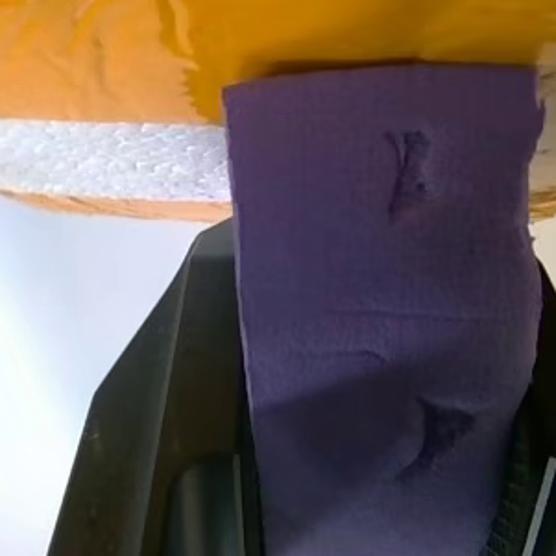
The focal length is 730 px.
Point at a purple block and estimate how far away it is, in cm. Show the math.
Location: (390, 276)
Edges: (244, 338), (537, 317)
Apparent size = sqrt((537 - 244)**2 + (338 - 317)**2) = 294 px
Physical size ~ 2.5 cm
Distance = focal length * physical size / apparent size = 730 * 2.5 / 294 = 6.2 cm
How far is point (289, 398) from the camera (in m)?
0.064
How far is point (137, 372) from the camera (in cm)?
6.8
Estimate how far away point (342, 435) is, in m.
0.065
